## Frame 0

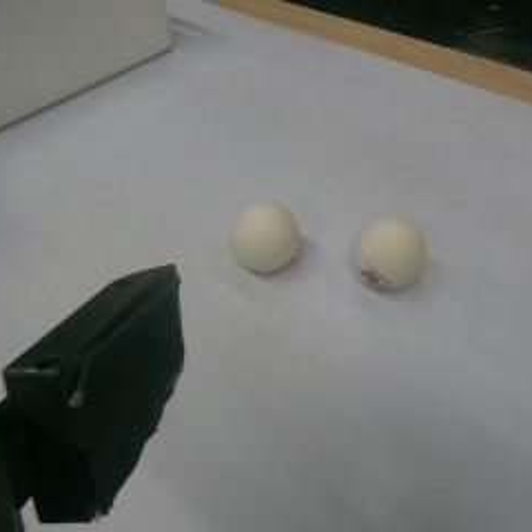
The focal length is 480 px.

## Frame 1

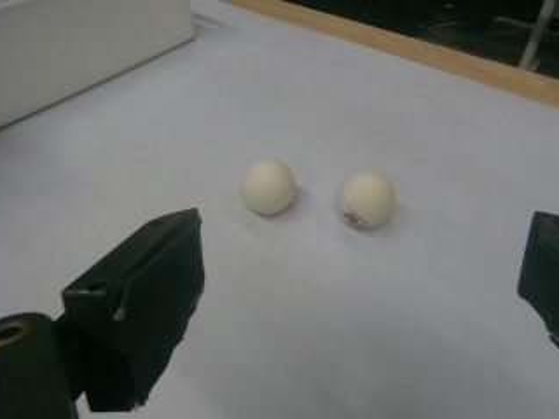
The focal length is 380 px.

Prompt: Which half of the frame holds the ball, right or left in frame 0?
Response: right

